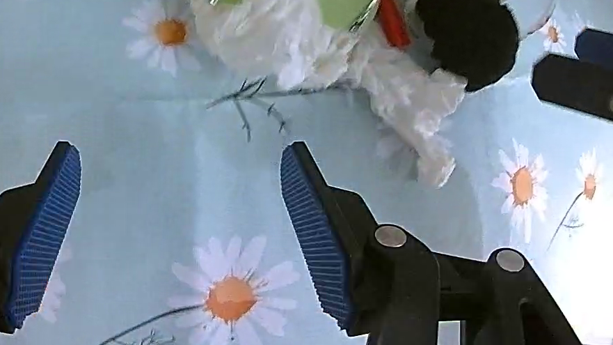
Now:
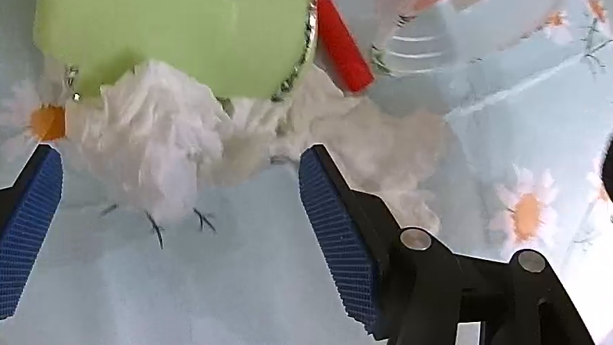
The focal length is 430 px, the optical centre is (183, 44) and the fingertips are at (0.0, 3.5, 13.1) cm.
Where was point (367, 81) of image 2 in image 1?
[407, 43]
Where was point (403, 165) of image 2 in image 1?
[431, 106]
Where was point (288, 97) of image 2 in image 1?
[358, 33]
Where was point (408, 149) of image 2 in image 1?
[435, 96]
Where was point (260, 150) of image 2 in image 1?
[336, 68]
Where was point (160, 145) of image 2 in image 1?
[294, 24]
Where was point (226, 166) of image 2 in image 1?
[314, 73]
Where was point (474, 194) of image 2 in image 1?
[482, 151]
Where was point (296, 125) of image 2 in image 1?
[359, 58]
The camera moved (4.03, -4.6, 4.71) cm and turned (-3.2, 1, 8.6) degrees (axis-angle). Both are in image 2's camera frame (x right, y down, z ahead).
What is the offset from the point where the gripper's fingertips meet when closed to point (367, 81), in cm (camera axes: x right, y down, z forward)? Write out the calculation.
In image 1: (407, 43)
Lens distortion: too large to triangulate
Depth ≈ 16.6 cm
Right of the camera ≈ 7.6 cm
Down from the camera ≈ 1.5 cm
From the fingertips = (right, down, depth) - fingertips = (7.6, 1.5, 16.6) - (0.0, 3.5, 13.1) = (7.6, -2.0, 3.5) cm
Is that point where the fingertips would close? no
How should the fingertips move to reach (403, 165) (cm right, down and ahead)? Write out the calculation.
In image 1: (431, 106)
Lens distortion: too large to triangulate
Depth ≈ 14.2 cm
Right of the camera ≈ 8.3 cm
Down from the camera ≈ 4.5 cm
From the fingertips = (right, down, depth) - fingertips = (8.3, 4.5, 14.2) - (0.0, 3.5, 13.1) = (8.3, 1.0, 1.1) cm
Is that point where the fingertips would close? no
